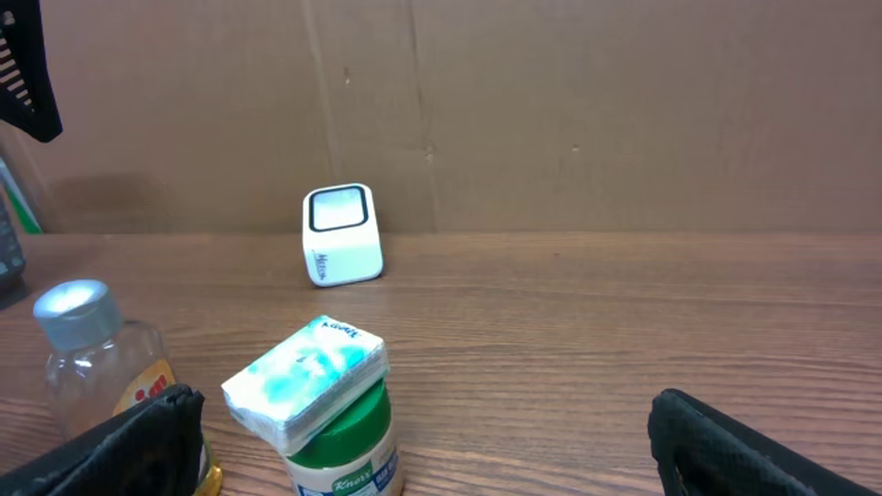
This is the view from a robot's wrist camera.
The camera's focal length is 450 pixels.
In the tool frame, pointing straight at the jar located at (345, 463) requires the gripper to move down.
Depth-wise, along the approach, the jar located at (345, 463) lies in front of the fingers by 93 mm.
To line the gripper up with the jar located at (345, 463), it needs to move 48 mm to the left.
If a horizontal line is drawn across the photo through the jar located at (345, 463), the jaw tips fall above it.
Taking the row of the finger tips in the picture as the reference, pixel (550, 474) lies below it.
